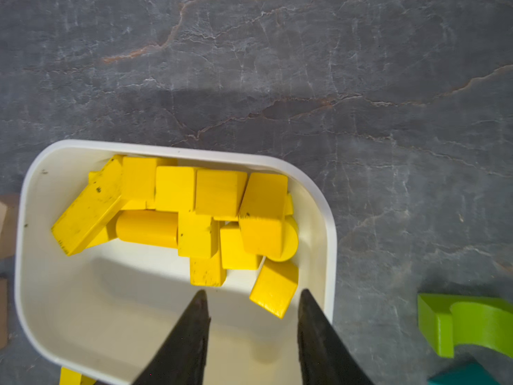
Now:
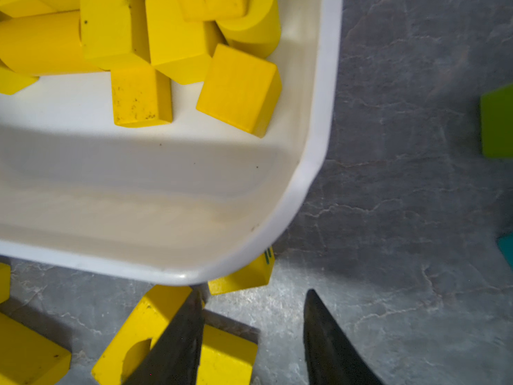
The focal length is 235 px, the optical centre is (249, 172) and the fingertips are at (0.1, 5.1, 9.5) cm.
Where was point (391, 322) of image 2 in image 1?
out of view
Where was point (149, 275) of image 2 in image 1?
out of view
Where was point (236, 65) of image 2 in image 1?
[274, 280]
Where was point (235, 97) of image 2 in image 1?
[273, 297]
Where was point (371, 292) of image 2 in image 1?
out of view
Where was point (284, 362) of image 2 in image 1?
out of view
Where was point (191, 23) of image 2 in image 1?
[249, 253]
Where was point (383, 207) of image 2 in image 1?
[360, 351]
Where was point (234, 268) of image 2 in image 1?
out of view
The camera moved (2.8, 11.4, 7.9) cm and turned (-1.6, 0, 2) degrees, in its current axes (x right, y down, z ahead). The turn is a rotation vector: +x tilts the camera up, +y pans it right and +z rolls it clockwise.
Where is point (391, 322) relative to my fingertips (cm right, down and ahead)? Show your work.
Same point in image 1: out of view, so can't triangulate
Depth by eye ~ 12.3 cm
Right of the camera ~ 7.4 cm
Down from the camera ~ 7.3 cm
From the fingertips = (right, down, depth) - fingertips = (7.4, 7.3, 12.3) - (0.1, 5.1, 9.5) = (7.3, 2.2, 2.8) cm
Is that point where the fingertips would close? no
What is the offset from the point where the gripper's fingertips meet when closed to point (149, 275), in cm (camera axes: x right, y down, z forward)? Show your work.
Same point in image 1: out of view, so can't triangulate
Depth by eye ~ 7.5 cm
Right of the camera ~ -3.2 cm
Down from the camera ~ 3.1 cm
From the fingertips = (right, down, depth) - fingertips = (-3.2, 3.1, 7.5) - (0.1, 5.1, 9.5) = (-3.3, -2.0, -2.0) cm
Is that point where the fingertips would close? no
